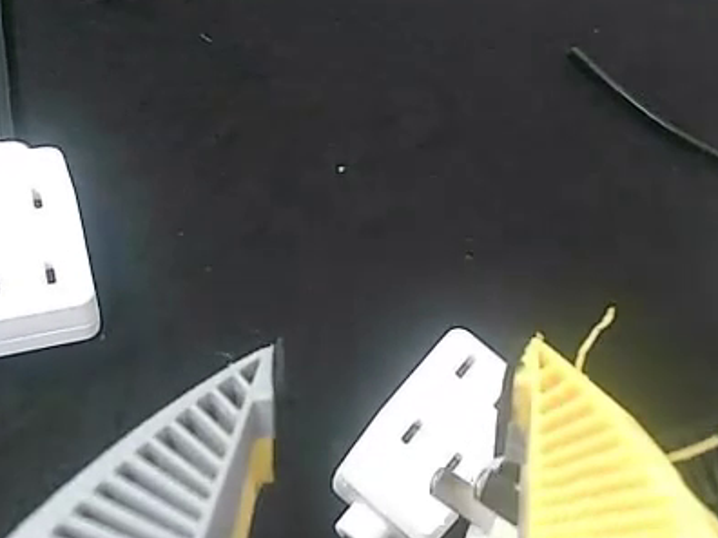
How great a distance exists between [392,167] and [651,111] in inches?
4.26

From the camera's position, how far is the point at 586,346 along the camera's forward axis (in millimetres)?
240

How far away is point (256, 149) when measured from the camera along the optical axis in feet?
0.829

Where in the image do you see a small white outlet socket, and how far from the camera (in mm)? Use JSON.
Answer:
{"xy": [416, 439], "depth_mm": 183}

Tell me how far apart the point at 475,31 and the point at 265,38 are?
81 mm

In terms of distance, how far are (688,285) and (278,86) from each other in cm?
14.7

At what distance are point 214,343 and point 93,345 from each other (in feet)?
0.097

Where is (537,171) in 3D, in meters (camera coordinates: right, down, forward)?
(0.060, -0.033, 0.278)

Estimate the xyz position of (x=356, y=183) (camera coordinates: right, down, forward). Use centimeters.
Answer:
(-0.1, -2.7, 25.5)

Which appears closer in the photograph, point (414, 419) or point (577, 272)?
point (414, 419)

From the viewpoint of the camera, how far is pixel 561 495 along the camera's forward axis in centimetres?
9.6

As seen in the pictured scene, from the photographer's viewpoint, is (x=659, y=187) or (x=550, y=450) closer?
(x=550, y=450)

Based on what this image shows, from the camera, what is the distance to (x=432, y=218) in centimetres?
25.7

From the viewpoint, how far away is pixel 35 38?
25.8 centimetres

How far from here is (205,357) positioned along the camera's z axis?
0.690ft

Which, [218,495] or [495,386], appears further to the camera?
[495,386]

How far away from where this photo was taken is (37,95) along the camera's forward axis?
24.5 centimetres

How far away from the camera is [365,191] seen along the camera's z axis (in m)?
0.255
